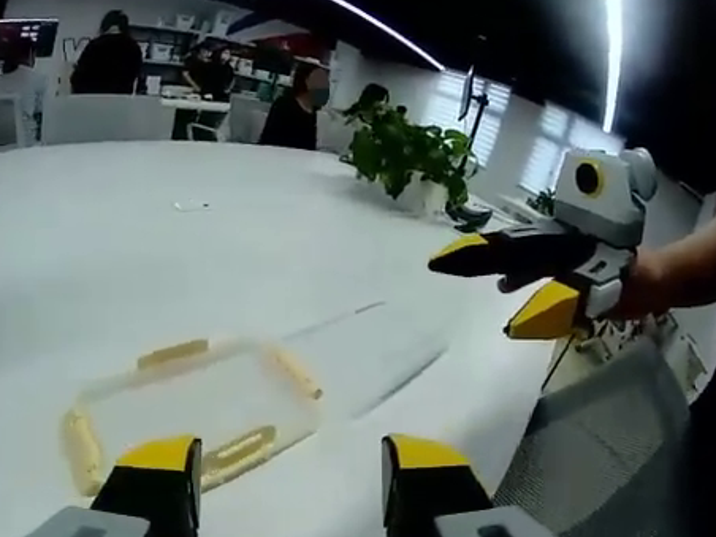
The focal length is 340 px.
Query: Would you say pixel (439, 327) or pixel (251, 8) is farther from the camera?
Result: Pixel (251, 8).
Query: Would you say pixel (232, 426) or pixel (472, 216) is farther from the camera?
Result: Pixel (472, 216).
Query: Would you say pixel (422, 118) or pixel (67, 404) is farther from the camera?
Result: Pixel (422, 118).
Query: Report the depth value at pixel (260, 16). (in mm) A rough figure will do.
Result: 4531 mm.
